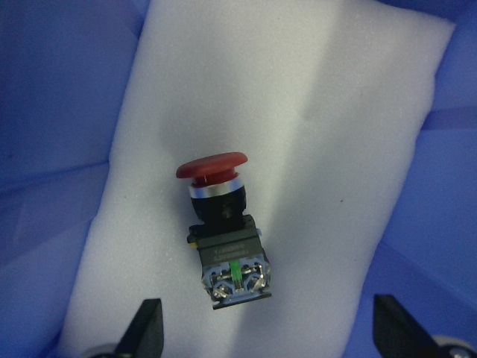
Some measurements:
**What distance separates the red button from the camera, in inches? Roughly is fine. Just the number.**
7

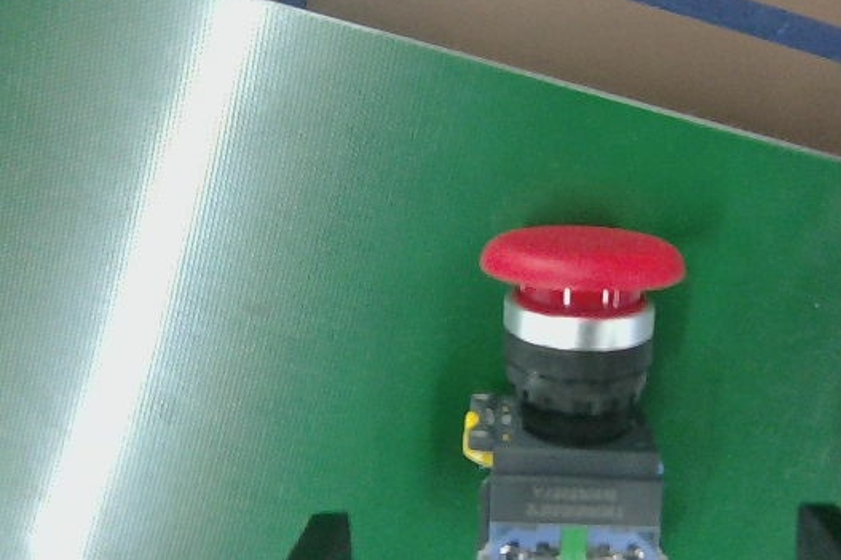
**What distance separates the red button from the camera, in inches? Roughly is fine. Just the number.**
6

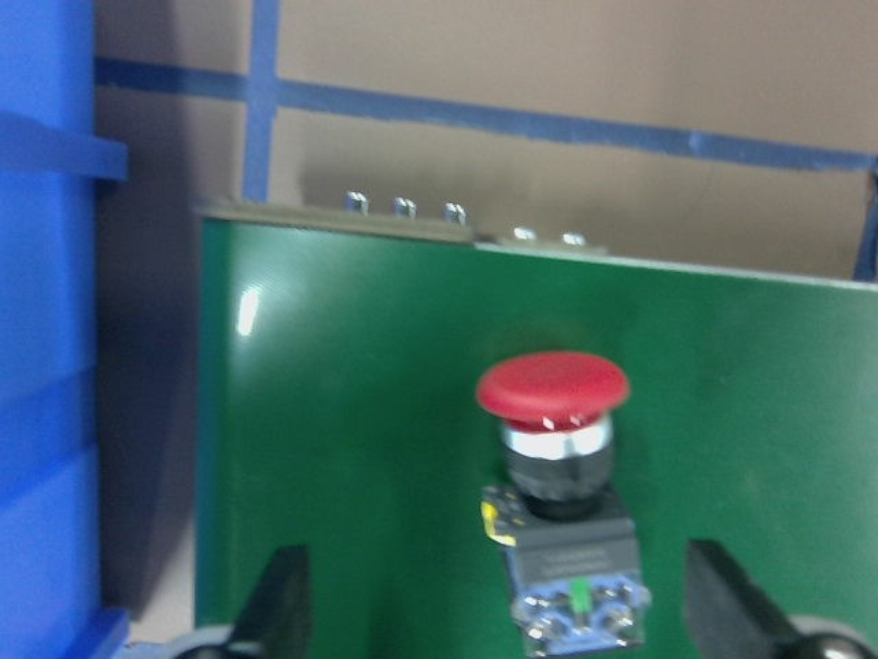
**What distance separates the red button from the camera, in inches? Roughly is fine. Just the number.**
7

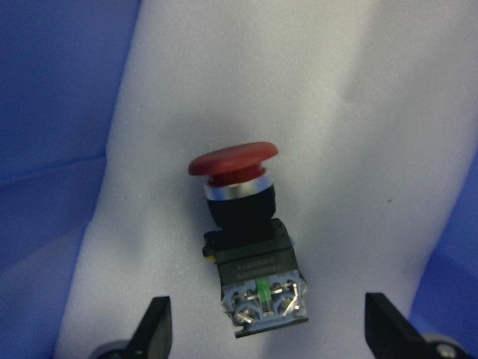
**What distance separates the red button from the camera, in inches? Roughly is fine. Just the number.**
5

